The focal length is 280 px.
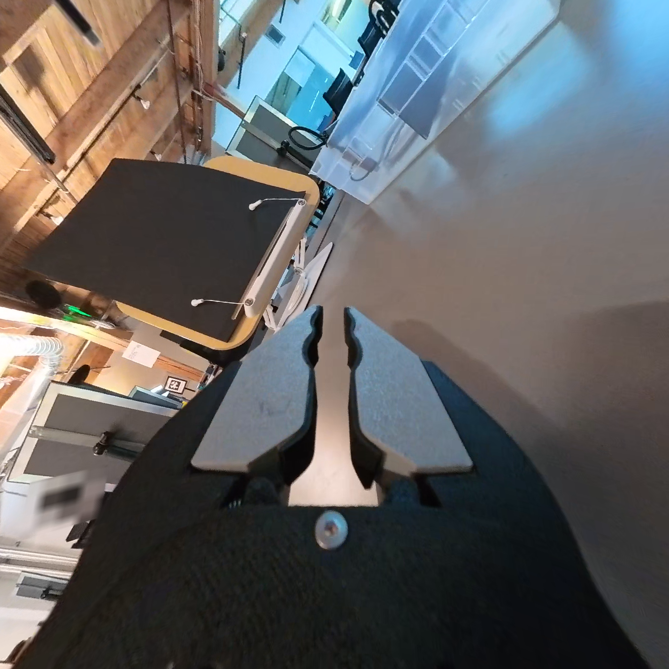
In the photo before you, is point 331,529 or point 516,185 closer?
point 331,529

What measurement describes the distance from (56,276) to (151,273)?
183 mm

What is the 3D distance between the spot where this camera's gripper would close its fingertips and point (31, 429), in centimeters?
90.3

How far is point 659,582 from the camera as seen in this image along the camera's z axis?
0.216 ft

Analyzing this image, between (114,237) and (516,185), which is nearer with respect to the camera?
(516,185)

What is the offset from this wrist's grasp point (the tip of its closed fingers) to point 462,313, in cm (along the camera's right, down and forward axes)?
(7.4, 0.3, 0.9)

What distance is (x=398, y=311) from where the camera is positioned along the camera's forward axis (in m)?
0.223

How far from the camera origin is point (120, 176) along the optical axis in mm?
561

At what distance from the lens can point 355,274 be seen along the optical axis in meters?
0.353

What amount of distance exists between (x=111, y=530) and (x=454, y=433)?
76mm

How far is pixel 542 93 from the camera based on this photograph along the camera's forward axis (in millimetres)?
191

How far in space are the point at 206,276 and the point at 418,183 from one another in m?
0.328

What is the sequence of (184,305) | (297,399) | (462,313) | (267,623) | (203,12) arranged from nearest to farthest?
(267,623)
(297,399)
(462,313)
(184,305)
(203,12)

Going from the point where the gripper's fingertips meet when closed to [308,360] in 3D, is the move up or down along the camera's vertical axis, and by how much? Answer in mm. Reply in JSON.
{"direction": "down", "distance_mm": 24}

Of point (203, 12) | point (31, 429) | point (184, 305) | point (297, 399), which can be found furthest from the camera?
point (203, 12)

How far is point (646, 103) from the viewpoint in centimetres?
12.3

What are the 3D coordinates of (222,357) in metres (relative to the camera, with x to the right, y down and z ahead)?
(-0.732, 0.151, 1.828)

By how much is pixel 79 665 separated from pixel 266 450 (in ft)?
0.125

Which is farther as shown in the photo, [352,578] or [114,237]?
[114,237]

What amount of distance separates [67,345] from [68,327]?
1730 mm

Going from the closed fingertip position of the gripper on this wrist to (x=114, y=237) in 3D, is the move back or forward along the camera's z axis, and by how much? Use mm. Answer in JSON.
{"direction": "forward", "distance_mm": 341}

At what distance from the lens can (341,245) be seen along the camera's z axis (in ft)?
1.600

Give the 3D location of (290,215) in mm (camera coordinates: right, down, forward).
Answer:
(-74, -198, 466)

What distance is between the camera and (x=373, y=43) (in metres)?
2.940

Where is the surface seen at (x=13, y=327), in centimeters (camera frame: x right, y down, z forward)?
(-418.5, -9.3, 366.2)

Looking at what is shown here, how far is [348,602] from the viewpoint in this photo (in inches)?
1.65

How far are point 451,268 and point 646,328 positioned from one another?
111 mm
